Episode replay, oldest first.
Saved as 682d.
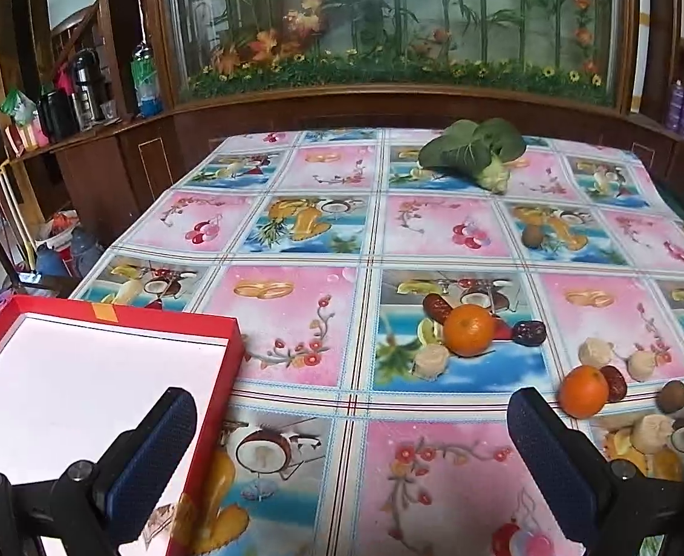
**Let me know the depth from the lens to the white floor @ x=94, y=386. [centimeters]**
21.6 centimeters

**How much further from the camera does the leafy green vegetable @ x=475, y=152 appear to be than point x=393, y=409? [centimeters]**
20.6 centimeters

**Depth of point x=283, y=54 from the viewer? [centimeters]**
112.8 centimeters

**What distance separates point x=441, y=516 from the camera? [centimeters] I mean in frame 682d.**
15.6 centimeters

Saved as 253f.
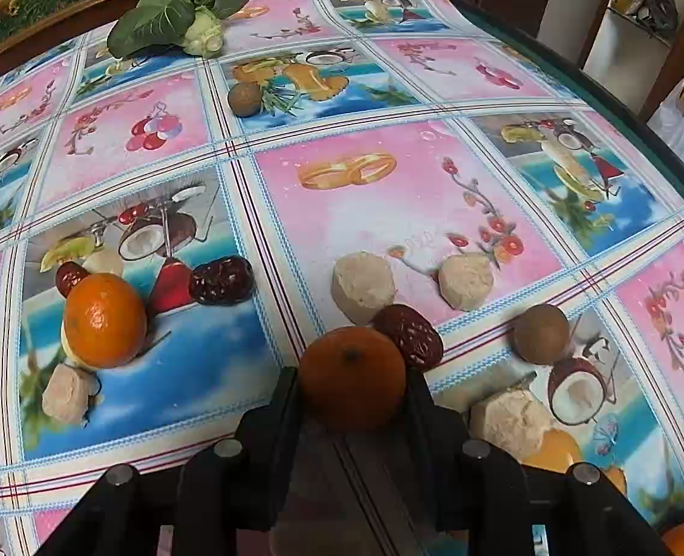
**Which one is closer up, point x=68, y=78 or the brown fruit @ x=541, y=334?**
The brown fruit @ x=541, y=334

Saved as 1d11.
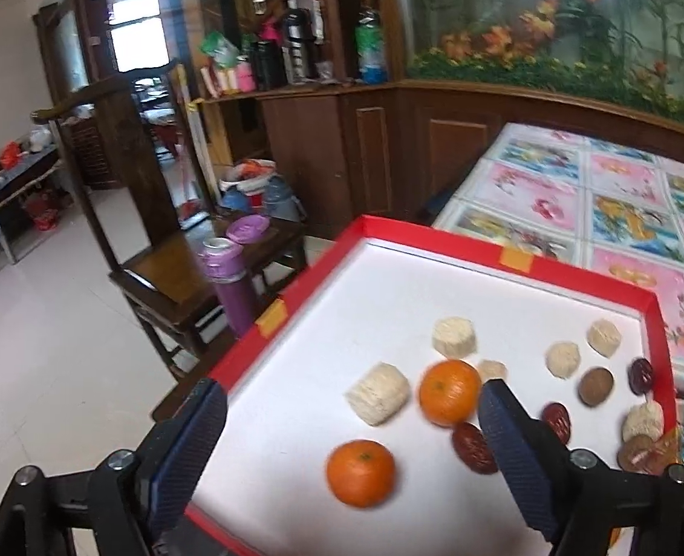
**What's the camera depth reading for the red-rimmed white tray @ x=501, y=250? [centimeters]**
26.3 centimeters

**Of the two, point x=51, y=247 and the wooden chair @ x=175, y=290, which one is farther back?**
Point x=51, y=247

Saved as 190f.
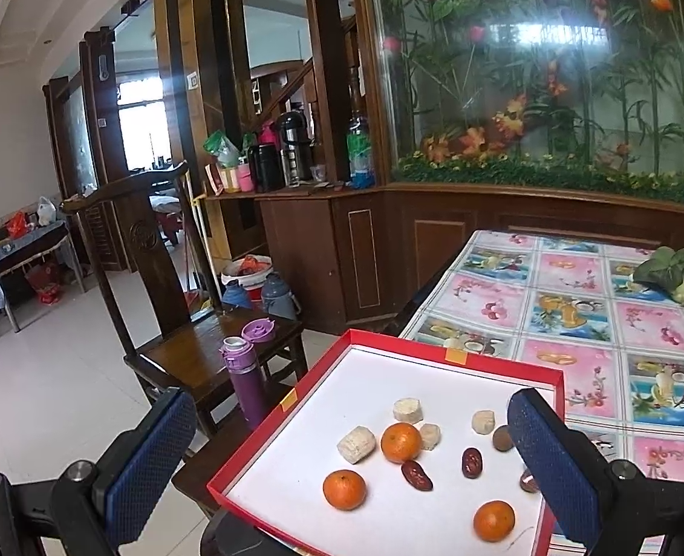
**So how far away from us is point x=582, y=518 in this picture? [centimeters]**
5.5 centimeters

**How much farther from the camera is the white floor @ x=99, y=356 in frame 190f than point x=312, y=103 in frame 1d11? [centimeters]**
49.5 centimeters

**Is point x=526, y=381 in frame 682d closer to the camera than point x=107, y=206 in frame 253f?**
No

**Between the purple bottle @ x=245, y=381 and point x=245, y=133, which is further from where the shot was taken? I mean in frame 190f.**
Point x=245, y=133

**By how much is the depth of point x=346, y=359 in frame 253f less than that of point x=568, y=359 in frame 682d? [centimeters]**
12.2 centimeters

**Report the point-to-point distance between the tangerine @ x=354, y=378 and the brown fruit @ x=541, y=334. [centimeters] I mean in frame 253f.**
7.1 centimeters

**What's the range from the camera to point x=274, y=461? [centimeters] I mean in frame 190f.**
29.8 centimeters

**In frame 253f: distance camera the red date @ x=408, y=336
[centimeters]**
12.1 centimeters

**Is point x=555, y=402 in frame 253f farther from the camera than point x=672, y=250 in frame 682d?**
No

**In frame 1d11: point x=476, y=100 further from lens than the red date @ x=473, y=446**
Yes

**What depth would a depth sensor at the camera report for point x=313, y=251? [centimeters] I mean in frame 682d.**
34.4 centimeters

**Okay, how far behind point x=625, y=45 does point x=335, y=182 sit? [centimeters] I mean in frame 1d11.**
73.5 centimeters

